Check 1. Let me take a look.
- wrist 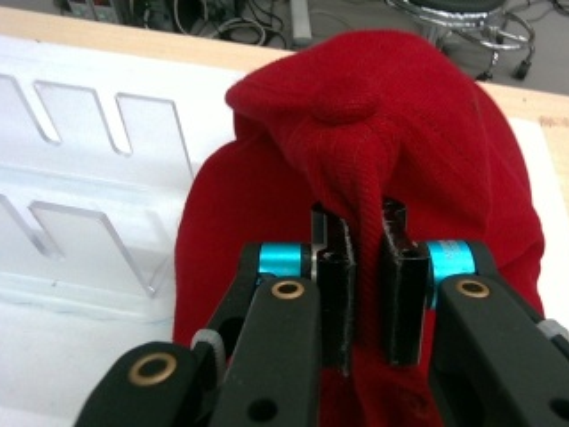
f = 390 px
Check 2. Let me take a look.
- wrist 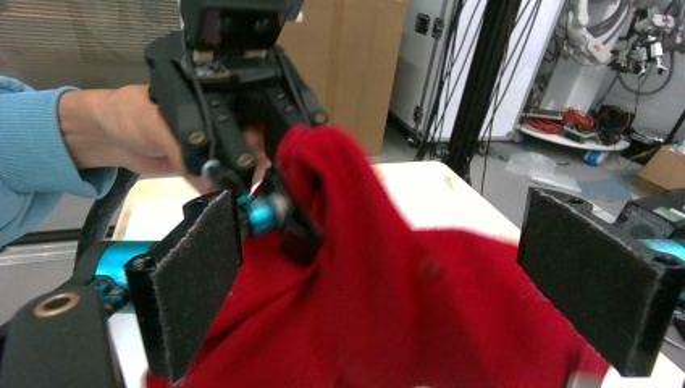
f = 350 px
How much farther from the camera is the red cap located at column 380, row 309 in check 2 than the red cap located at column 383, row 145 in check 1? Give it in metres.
0.031 m.

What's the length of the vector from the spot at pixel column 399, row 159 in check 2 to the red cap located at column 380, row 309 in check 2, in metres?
Around 2.023 m.

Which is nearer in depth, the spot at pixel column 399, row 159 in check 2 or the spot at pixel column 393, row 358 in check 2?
The spot at pixel column 393, row 358 in check 2.

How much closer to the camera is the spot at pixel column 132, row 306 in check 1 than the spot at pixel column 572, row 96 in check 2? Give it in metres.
2.502 m.

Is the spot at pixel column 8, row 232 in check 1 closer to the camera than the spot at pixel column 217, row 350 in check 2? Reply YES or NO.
NO.

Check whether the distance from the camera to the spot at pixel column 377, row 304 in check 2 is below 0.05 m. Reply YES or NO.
NO.

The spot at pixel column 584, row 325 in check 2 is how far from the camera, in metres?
Around 0.077 m.

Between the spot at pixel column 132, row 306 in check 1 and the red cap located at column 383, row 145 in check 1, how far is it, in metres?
Around 0.145 m.

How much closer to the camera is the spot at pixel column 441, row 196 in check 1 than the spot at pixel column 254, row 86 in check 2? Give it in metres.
0.086 m.

